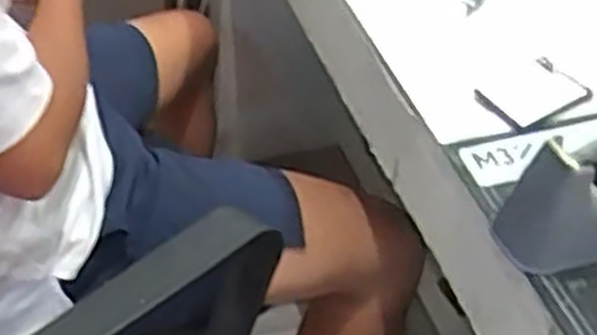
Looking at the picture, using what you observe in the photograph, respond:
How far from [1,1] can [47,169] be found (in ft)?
0.481

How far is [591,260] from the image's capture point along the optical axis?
0.664 m

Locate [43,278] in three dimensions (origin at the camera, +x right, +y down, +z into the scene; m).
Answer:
(-0.234, 0.103, 0.760)

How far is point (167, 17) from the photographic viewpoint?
1165 millimetres

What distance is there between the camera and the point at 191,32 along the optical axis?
1168 millimetres

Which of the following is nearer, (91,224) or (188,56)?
(91,224)

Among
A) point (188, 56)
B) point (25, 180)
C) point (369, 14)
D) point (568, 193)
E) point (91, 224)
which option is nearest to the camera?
point (568, 193)

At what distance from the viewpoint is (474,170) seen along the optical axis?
0.742 m

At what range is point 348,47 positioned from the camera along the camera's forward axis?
91.3cm

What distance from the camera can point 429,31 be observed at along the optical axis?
1.000 meters

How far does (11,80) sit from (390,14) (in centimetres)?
53.2

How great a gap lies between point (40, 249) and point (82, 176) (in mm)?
79

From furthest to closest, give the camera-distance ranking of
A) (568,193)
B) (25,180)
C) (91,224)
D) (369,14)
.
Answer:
(369,14)
(91,224)
(25,180)
(568,193)

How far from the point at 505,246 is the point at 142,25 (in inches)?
26.45

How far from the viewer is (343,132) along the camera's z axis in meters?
1.627

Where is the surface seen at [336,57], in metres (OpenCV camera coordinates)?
(0.042, -0.125, 0.951)

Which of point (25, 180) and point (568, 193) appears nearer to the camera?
point (568, 193)

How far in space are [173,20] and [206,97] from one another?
12.4cm

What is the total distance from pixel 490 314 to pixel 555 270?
107 mm

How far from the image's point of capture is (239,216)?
0.761 m

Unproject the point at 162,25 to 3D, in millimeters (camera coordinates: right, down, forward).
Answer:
(-194, -202, 1171)

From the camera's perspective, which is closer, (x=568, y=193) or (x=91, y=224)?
(x=568, y=193)

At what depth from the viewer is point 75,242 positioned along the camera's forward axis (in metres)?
0.771
